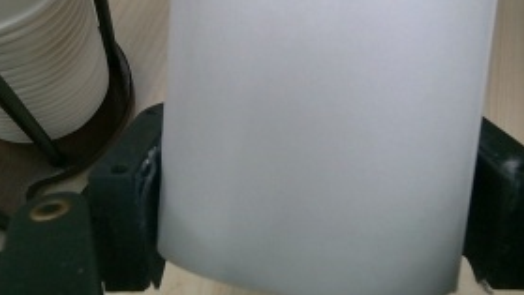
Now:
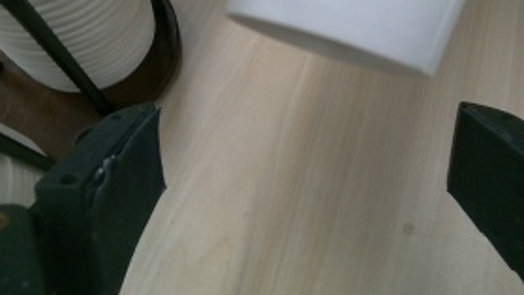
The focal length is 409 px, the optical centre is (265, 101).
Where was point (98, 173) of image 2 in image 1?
on the gripper
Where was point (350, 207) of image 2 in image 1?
hidden
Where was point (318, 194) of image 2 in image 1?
hidden
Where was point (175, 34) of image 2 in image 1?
[128, 84]
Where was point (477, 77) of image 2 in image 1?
hidden
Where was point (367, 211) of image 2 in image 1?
hidden
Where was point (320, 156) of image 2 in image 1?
hidden
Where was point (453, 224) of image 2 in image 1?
hidden
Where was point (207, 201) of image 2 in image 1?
hidden
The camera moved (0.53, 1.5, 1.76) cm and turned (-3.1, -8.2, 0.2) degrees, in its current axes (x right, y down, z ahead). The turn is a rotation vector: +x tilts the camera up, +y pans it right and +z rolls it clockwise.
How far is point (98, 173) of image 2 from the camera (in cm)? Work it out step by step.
In image 1: it moves with the camera, so can't triangulate
Depth by eye ≈ 6.9 cm
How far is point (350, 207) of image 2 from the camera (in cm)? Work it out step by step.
In image 1: hidden, so can't triangulate
Depth by eye ≈ 21.2 cm
